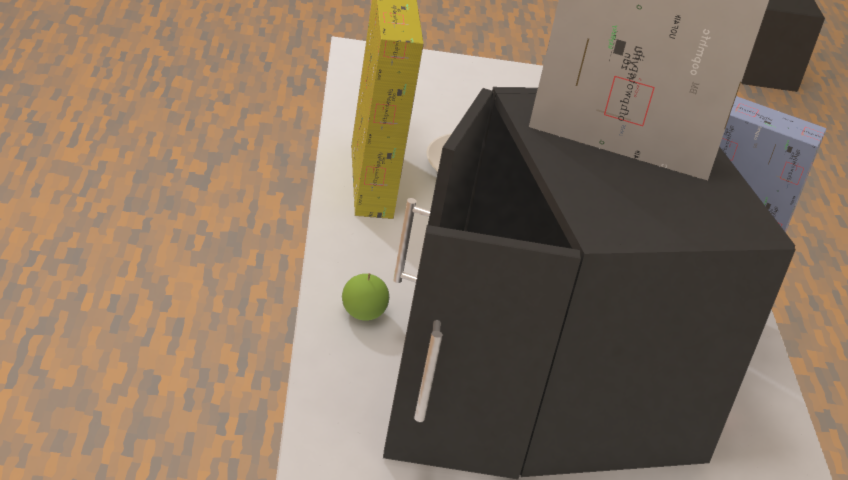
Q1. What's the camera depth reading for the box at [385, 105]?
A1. 1.71 m.

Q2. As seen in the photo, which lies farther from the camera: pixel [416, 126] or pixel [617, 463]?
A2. Pixel [416, 126].

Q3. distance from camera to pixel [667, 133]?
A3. 1.40 m.

